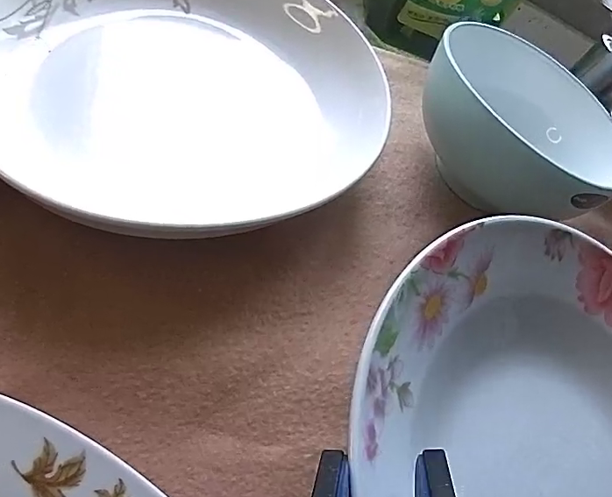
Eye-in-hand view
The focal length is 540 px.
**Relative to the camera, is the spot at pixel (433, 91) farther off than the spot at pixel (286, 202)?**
yep

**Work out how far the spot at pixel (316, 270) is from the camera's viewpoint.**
20.1 centimetres

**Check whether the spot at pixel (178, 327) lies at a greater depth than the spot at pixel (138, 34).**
nope

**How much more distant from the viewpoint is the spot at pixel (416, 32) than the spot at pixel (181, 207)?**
16.2 centimetres

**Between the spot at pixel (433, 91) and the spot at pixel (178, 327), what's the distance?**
14.4 centimetres

